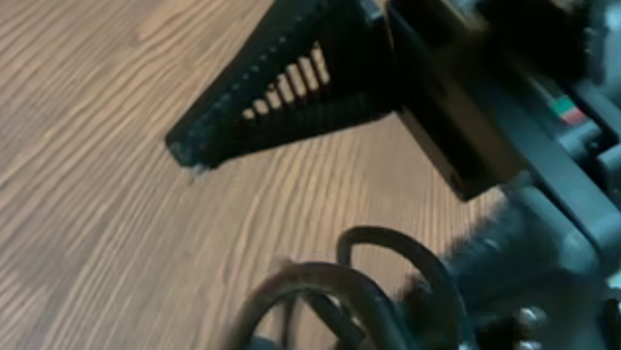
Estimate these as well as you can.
Input: Is it point x=64, y=129 or point x=89, y=329 that's closer to the camera?
Output: Point x=89, y=329, it seems.
Input: Is it point x=564, y=200 or point x=56, y=248 that's closer to the camera?
Output: Point x=564, y=200, it seems.
Input: Is it point x=163, y=153 or point x=386, y=32 that's closer to the camera?
Output: Point x=386, y=32, it seems.
Input: Point x=576, y=236 is how far from the camera? Measure in centimeters.
Output: Maybe 12.6 cm.
